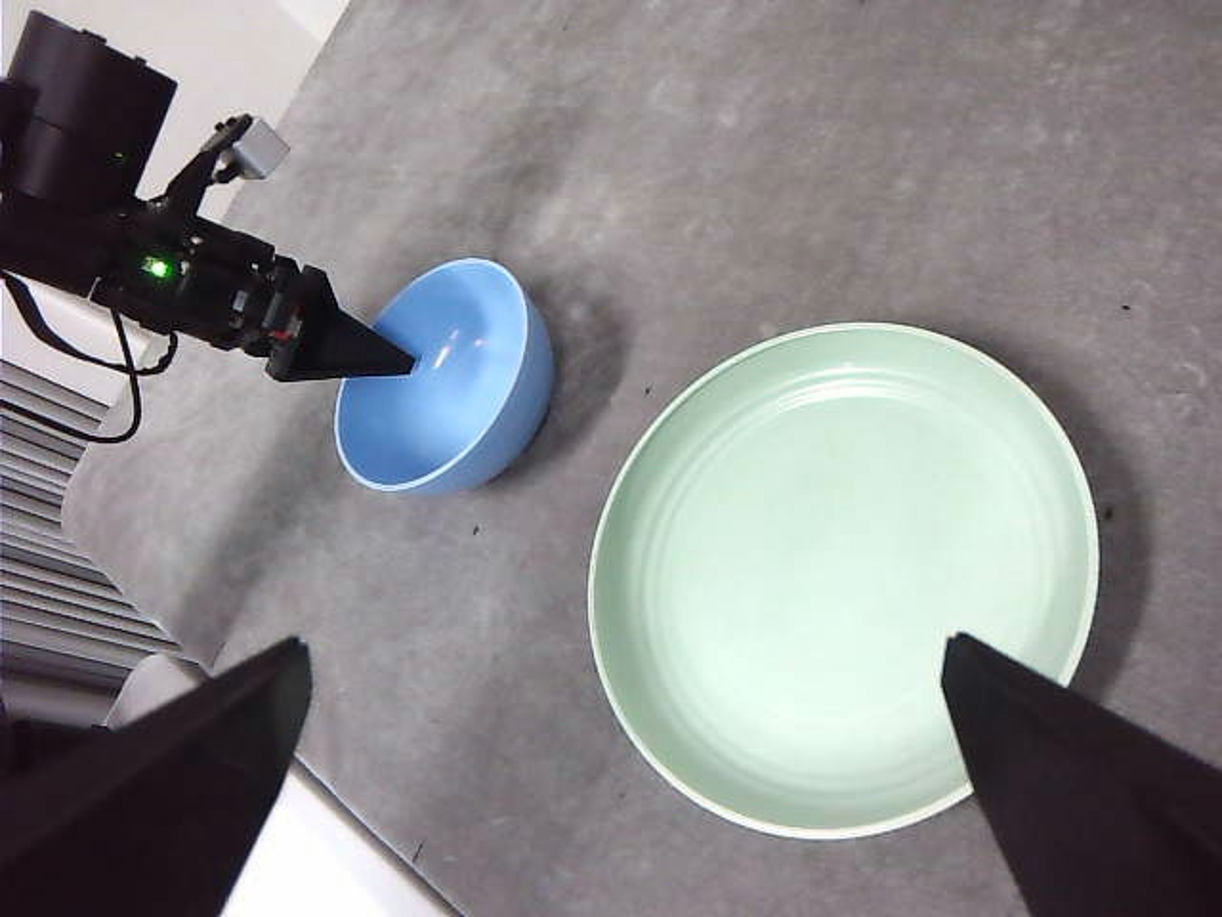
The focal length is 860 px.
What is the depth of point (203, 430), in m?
0.66
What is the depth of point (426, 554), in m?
0.48
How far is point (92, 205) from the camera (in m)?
0.38
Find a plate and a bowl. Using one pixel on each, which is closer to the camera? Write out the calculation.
Plate: pixel (860, 495), depth ≈ 35.2 cm
Bowl: pixel (443, 428), depth ≈ 49.6 cm
Compare the depths: 35.2 < 49.6
Answer: plate
